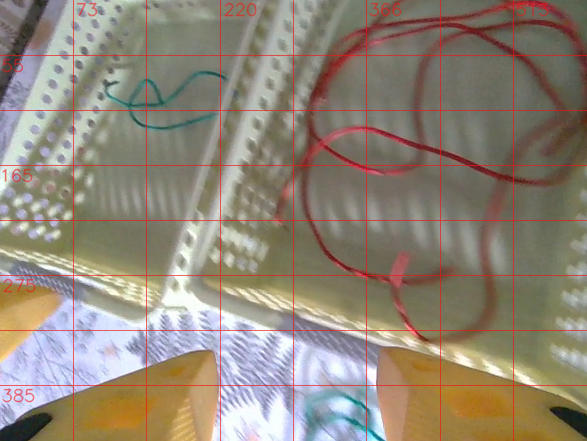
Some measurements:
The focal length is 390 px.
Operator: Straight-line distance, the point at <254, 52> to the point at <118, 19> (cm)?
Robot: 21.8 centimetres.
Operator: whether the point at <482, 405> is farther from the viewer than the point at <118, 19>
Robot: No.
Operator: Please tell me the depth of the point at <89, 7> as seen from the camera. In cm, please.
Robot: 35.9 centimetres.
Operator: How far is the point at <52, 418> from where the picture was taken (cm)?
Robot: 6.4 centimetres.
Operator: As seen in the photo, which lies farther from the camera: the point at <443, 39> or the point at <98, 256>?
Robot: The point at <98, 256>.
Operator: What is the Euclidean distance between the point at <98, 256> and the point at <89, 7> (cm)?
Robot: 23.2 centimetres.
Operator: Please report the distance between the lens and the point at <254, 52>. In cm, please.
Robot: 25.7 centimetres.
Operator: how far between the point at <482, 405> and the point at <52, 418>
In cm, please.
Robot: 7.4 centimetres.
